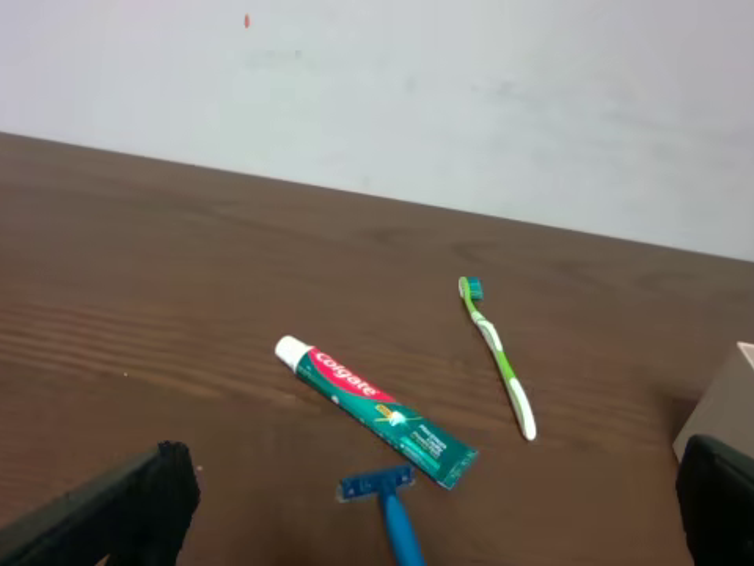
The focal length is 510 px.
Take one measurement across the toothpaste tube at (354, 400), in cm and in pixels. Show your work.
Real span ≈ 14.5 cm
Edge pixels: (275, 349), (462, 471)
Span in the image = √((462 − 275)² + (471 − 349)²) = 223 px
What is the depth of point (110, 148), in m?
0.598
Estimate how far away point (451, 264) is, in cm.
50.5
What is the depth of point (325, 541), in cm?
25.0
